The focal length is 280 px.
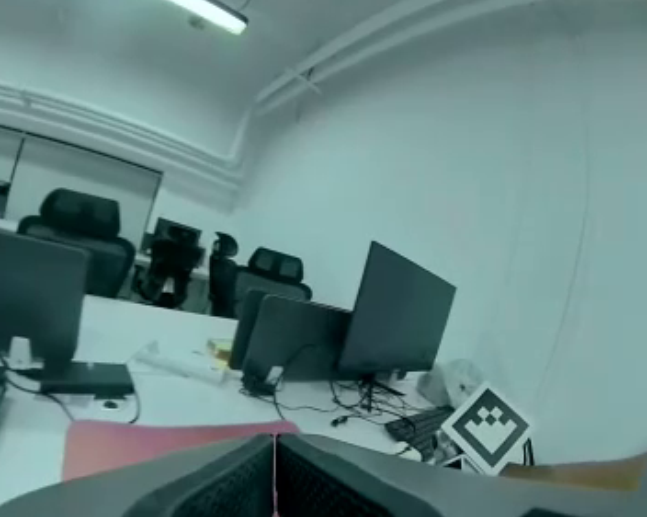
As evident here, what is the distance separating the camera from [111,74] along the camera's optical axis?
219.1cm

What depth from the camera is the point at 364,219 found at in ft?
6.497

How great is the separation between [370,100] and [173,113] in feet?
6.775

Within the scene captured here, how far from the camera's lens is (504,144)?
137.0cm

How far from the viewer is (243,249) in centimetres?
324.0

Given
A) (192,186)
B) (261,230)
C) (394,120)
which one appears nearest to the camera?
(394,120)

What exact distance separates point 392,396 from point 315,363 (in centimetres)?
35.0

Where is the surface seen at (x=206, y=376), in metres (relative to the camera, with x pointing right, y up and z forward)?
(-0.284, -0.289, 0.602)

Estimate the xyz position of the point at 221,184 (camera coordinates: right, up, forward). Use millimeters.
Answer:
(-1326, 1011, 3518)

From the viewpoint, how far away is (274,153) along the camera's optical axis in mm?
3274

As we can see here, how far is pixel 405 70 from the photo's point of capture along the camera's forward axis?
204.9cm

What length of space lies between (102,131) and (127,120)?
0.530 meters

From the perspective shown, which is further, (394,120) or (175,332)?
(394,120)

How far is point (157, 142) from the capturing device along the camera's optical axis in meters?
2.639

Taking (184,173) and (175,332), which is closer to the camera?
(175,332)

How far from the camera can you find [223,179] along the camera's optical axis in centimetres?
346.5

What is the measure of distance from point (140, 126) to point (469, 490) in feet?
10.757

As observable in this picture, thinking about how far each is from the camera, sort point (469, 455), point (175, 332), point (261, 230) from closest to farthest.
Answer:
point (469, 455)
point (175, 332)
point (261, 230)

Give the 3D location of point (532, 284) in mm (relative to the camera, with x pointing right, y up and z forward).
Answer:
(927, -87, 1121)

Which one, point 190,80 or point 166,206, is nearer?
point 190,80

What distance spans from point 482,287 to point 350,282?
86.7cm

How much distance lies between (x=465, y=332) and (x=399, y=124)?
4.856 ft

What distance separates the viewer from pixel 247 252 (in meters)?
3.124
